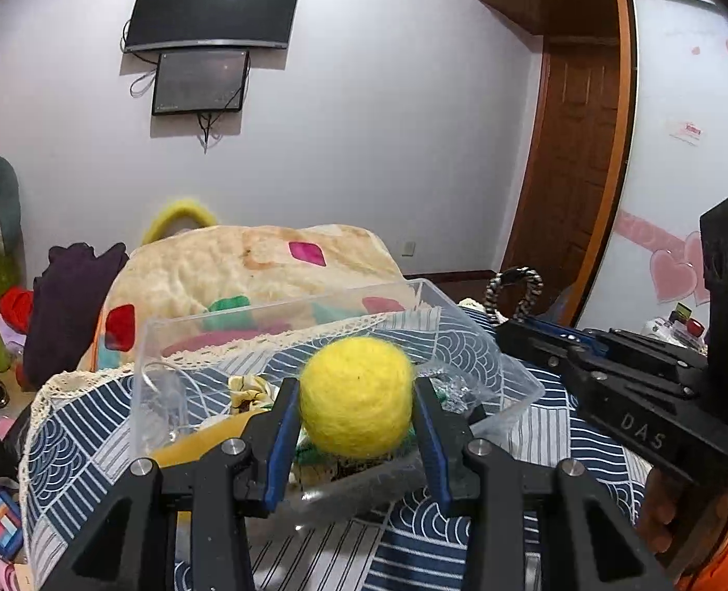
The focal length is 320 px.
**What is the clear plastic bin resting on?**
A blue and white patterned cloth

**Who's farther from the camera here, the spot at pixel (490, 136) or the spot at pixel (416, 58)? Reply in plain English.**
Of the spot at pixel (490, 136) and the spot at pixel (416, 58), the more distant from the viewpoint is the spot at pixel (490, 136).

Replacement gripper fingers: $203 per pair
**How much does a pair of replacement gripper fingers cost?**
A pair of replacement gripper fingers costs $203.

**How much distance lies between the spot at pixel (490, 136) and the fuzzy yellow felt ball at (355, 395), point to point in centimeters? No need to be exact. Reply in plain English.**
The distance from the spot at pixel (490, 136) to the fuzzy yellow felt ball at (355, 395) is 221 cm.

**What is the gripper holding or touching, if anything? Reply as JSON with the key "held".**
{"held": "fuzzy yellow ball"}

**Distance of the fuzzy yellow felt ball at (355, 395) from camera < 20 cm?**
Yes

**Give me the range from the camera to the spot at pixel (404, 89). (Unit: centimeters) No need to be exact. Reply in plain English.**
The range from the camera to the spot at pixel (404, 89) is 143 cm.

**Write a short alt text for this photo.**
A robotic gripper works over a clear bin of assorted items in a room with a wooden door.

